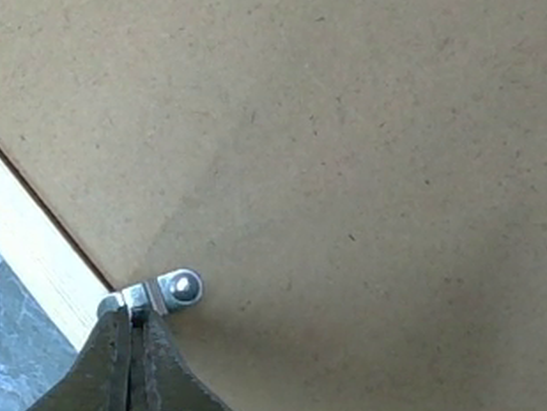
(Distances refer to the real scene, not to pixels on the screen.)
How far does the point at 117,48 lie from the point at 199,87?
0.020 metres

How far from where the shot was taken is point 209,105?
0.159m

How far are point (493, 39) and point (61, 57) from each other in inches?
3.38

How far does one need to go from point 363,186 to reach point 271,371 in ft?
0.140

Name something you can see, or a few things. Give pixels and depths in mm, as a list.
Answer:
- metal clip (167, 287): 162 mm

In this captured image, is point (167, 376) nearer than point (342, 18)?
Yes

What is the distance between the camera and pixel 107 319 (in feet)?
0.433

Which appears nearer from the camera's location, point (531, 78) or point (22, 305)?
point (531, 78)

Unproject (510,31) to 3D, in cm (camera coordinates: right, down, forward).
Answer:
(4.2, -3.2, 15.0)

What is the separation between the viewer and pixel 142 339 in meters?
0.123

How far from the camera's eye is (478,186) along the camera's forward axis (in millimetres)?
153

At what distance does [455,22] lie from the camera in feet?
0.495

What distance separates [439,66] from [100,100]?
0.224 ft

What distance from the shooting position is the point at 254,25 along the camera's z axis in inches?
6.13

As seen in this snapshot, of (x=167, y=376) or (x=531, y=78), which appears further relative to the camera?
(x=531, y=78)

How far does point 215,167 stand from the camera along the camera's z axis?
16.0cm

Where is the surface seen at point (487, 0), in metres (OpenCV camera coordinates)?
(0.038, -0.037, 0.150)

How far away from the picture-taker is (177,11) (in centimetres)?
15.7
